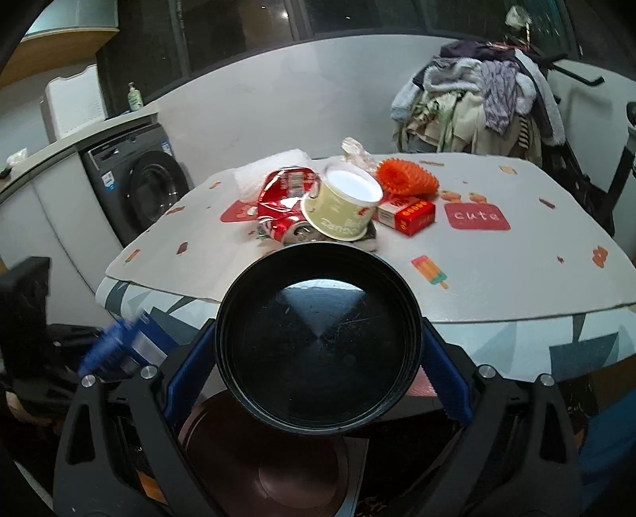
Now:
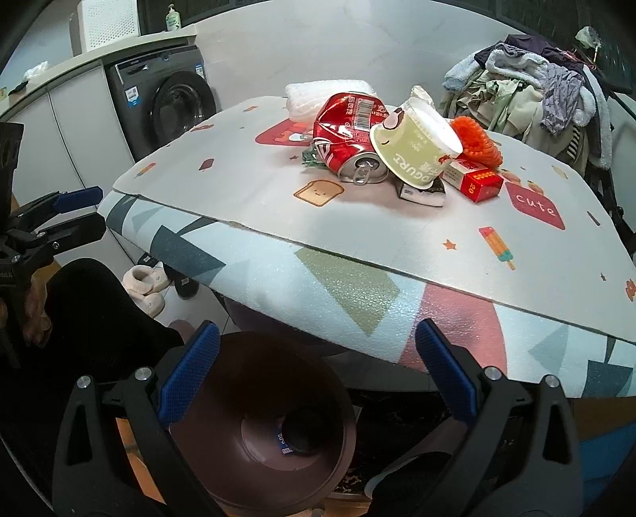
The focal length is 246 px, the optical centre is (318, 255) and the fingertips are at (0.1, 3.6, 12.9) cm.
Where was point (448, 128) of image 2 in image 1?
[368, 178]
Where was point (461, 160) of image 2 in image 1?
[393, 200]
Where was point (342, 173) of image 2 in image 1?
[286, 242]
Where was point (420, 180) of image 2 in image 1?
[349, 234]
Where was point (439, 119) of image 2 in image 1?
[360, 172]
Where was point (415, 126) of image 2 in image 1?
[330, 191]
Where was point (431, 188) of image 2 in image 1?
[363, 236]
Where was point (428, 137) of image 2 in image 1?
[342, 198]
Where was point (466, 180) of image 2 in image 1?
[397, 218]
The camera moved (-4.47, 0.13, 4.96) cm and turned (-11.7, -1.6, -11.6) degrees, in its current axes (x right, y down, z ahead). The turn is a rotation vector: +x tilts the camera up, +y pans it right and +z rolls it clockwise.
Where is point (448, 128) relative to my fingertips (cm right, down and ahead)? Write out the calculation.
Match in image 1: (368, 178)
Lens distortion: too large to triangulate
Depth by eye ≈ 19.0 cm
Right of the camera ≈ 12.7 cm
Down from the camera ≈ -12.3 cm
From the fingertips = (right, down, depth) - fingertips = (12.7, -12.3, 19.0) - (0.1, 3.6, 12.9) = (12.6, -15.9, 6.1) cm
Between the fingers? no
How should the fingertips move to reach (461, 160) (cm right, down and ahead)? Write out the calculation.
Match in image 1: (393, 200)
Lens distortion: too large to triangulate
Depth by eye ≈ 24.7 cm
Right of the camera ≈ 17.6 cm
Down from the camera ≈ -11.6 cm
From the fingertips = (right, down, depth) - fingertips = (17.6, -11.6, 24.7) - (0.1, 3.6, 12.9) = (17.5, -15.2, 11.8) cm
Between the fingers? no
